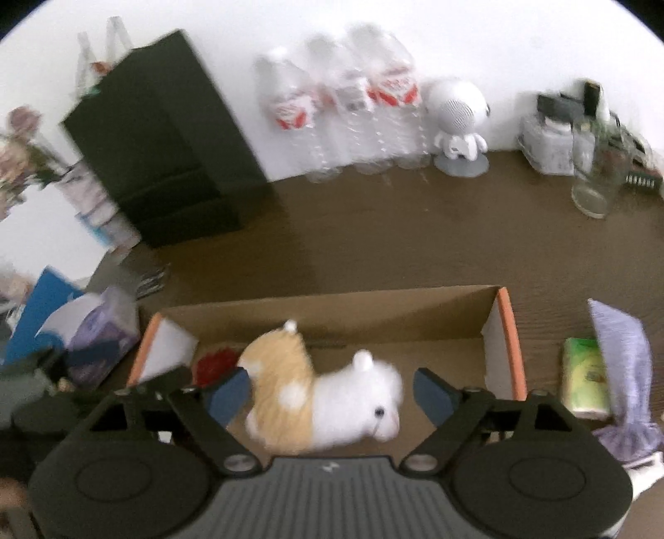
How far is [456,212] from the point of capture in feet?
1.14

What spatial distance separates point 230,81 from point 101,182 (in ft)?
0.94

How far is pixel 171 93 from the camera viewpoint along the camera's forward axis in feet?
0.94

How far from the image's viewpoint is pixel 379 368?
0.721ft

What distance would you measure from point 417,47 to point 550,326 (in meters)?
0.38

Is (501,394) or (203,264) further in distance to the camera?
(203,264)

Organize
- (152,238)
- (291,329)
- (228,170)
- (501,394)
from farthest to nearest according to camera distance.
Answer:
(152,238) → (228,170) → (291,329) → (501,394)

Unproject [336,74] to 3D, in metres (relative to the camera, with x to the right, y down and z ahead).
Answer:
(0.006, -0.297, 0.328)

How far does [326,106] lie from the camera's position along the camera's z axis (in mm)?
366

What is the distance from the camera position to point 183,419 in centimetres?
7.0

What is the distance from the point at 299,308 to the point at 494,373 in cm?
16.5

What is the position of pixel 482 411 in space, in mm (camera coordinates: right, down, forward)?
(42, 31, 75)

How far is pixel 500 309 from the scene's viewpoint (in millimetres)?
193

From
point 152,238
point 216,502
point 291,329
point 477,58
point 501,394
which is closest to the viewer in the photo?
point 216,502

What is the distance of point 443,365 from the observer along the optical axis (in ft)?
0.82

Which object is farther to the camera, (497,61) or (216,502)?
(497,61)

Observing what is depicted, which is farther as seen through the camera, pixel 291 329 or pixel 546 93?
pixel 546 93

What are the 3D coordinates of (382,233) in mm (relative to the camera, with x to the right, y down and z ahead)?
(61, -81, 365)

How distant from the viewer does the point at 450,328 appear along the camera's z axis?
0.25 m

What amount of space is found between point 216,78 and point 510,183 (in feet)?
1.50

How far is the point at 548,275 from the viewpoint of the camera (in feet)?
0.86

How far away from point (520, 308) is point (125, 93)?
52.1 centimetres

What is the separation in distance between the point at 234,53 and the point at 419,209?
13.93 inches
